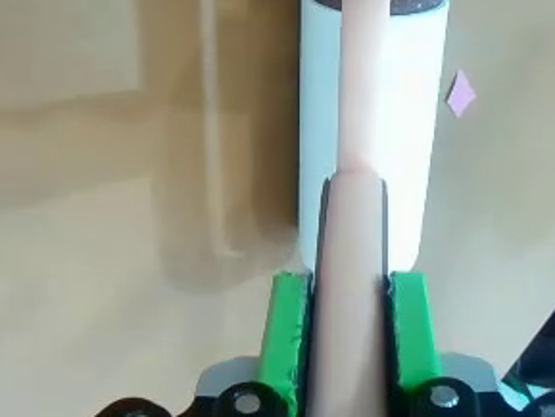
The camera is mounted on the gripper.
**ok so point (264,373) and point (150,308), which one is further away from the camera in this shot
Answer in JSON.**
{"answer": "point (150,308)"}

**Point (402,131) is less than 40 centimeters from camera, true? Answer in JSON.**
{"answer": true}

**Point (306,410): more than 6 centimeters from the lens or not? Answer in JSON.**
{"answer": true}

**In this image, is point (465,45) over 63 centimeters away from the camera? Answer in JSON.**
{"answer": false}

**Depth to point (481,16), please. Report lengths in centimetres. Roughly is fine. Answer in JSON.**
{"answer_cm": 30}

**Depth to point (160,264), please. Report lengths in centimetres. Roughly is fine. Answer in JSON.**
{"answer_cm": 21}

